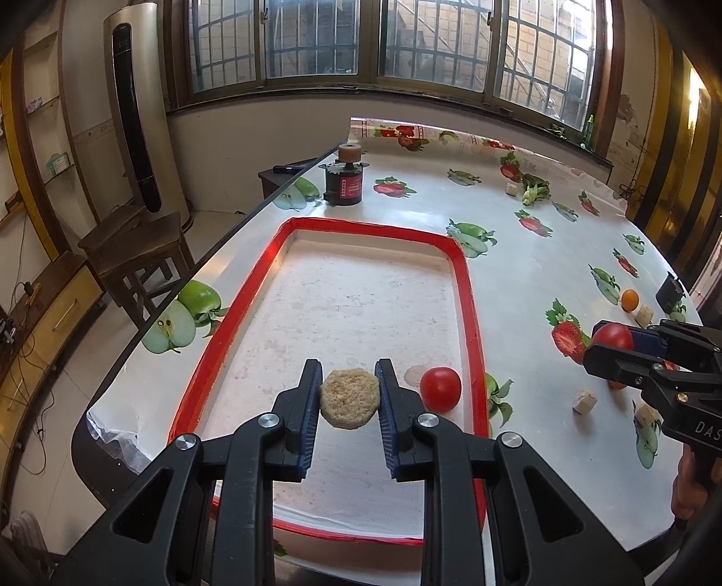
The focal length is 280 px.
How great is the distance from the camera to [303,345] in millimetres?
233

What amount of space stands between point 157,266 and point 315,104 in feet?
4.220

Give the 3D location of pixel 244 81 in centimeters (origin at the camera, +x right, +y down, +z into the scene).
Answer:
(-67.7, -141.7, 133.8)

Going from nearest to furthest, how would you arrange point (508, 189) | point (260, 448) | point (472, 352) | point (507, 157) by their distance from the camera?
point (260, 448)
point (472, 352)
point (508, 189)
point (507, 157)

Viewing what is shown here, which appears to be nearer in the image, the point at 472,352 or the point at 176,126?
the point at 472,352

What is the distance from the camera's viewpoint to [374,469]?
0.533 feet

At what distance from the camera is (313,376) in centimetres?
10.8

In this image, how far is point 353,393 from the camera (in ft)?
0.328

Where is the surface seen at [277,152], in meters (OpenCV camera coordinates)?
(-0.415, -0.858, 1.475)

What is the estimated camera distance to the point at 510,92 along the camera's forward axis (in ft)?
3.282

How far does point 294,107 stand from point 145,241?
3.410ft

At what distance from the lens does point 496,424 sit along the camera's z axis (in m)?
0.183

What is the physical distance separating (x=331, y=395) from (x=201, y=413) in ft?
0.447

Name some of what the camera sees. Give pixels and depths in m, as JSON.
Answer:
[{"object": "small tomato", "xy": [440, 388], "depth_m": 0.181}, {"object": "round beige cake", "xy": [349, 398], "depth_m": 0.098}, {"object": "red-rimmed tray", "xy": [465, 288], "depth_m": 0.259}]

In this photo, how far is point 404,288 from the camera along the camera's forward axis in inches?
11.23

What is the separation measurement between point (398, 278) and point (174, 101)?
208.1 cm

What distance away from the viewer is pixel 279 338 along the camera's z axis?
0.237 metres

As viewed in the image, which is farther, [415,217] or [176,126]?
[176,126]
